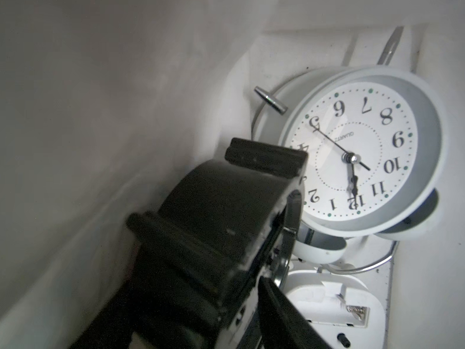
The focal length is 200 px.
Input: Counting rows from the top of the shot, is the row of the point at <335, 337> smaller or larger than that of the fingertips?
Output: The row number is larger for the point at <335, 337>.
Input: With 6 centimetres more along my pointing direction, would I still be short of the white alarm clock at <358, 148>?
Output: Yes.
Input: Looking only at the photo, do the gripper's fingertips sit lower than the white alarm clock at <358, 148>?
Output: Yes.
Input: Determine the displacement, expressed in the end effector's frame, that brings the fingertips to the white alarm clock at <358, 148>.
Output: It's 0.126 metres to the right, 0.033 metres up and 0.092 metres forward.
